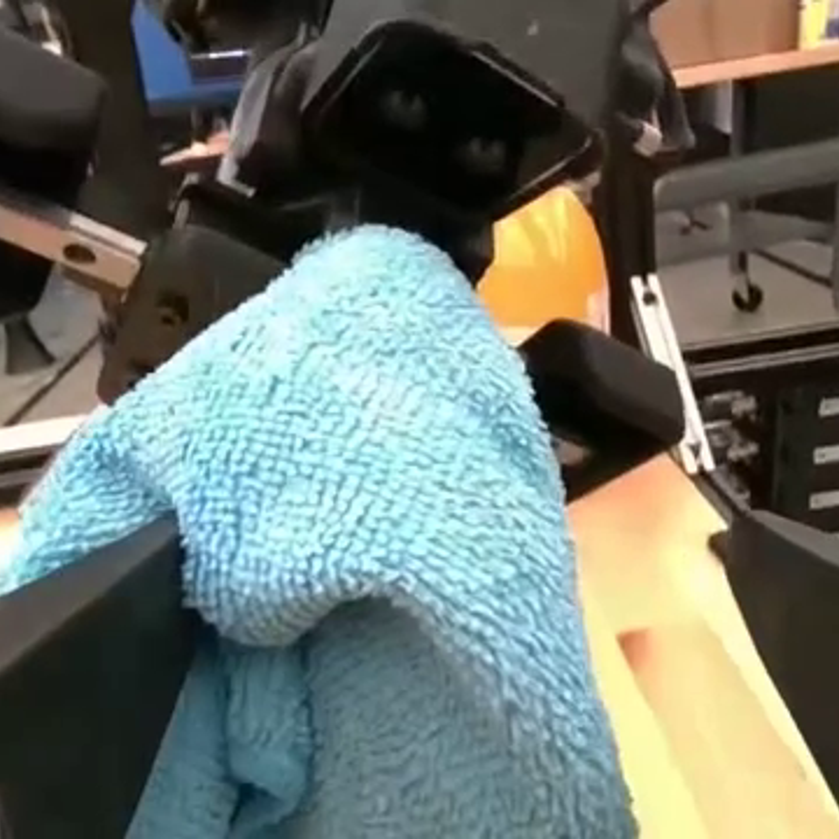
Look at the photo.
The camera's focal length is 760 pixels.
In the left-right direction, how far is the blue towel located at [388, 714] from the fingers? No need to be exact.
left 0.01 metres
